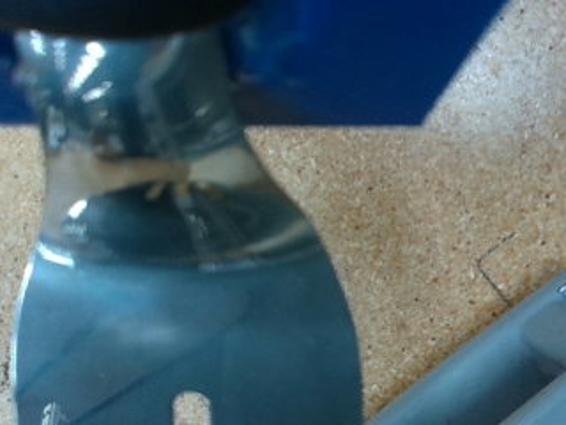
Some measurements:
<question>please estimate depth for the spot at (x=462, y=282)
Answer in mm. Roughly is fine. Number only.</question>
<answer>172</answer>
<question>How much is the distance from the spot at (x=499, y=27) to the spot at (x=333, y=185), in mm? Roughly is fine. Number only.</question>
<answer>73</answer>
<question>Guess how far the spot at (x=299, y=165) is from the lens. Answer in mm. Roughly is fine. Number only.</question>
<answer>180</answer>
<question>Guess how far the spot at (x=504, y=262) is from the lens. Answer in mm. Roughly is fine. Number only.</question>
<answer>171</answer>
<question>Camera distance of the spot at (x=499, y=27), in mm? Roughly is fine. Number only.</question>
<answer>174</answer>
